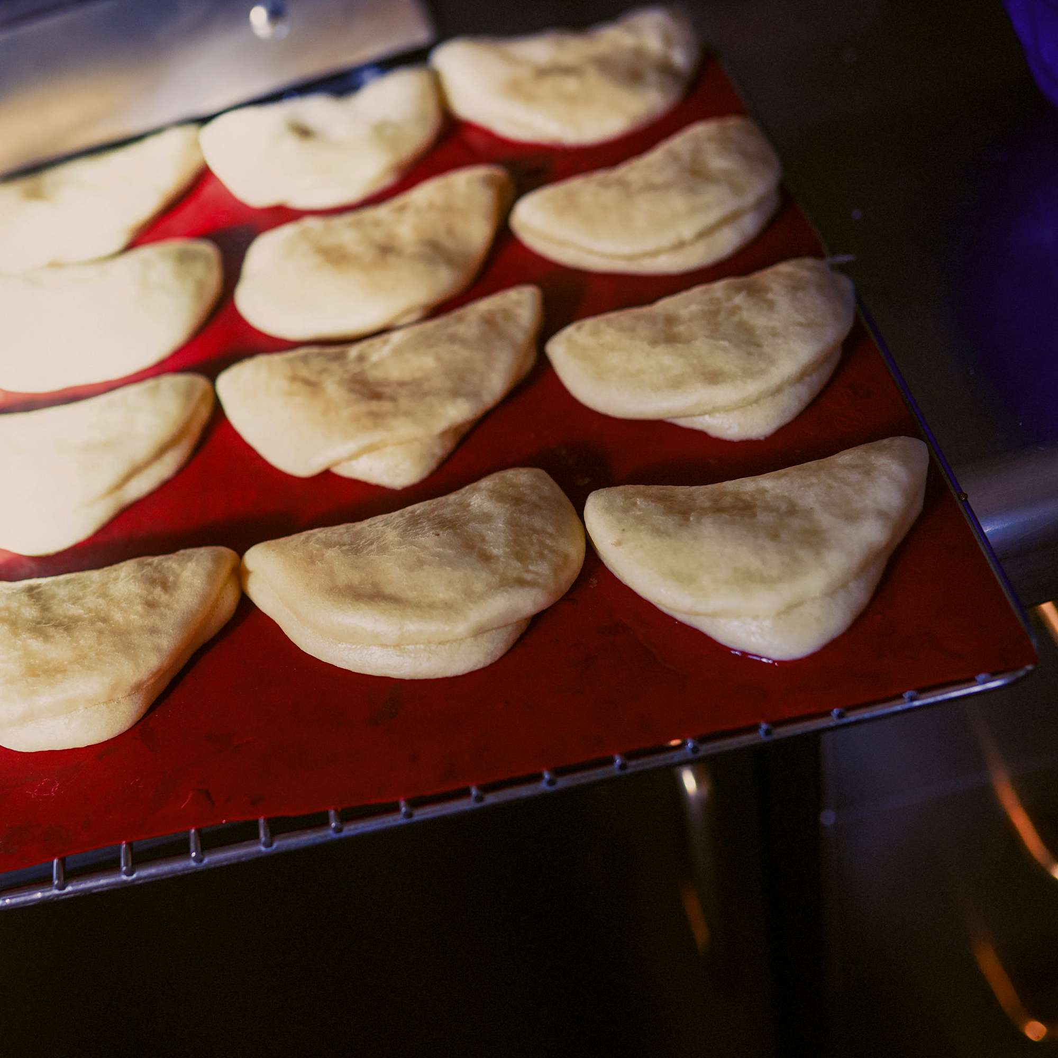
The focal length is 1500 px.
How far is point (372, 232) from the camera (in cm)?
56.3
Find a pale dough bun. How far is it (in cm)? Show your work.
Location: (762, 532)
Endpoints: (603, 561), (920, 497)
Apparent size = √((920 - 603)² + (561 - 497)²) = 323 px
Real size ≈ 9.8 cm
Depth = focal length × real size / apparent size = 1500 × 9.8 / 323 = 45.5 cm
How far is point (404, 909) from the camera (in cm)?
49.5
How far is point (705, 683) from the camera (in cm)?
44.0
